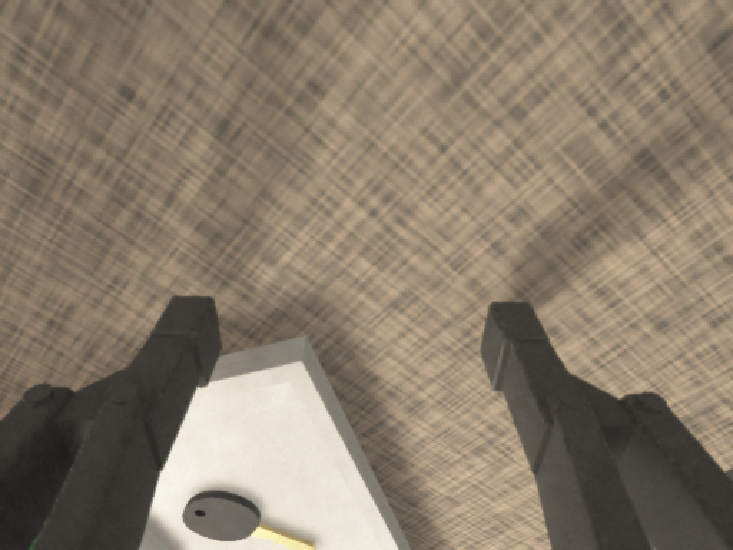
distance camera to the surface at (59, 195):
11 centimetres
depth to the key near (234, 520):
17 centimetres
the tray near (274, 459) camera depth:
16 centimetres
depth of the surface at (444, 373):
14 centimetres
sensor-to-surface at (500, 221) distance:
11 centimetres
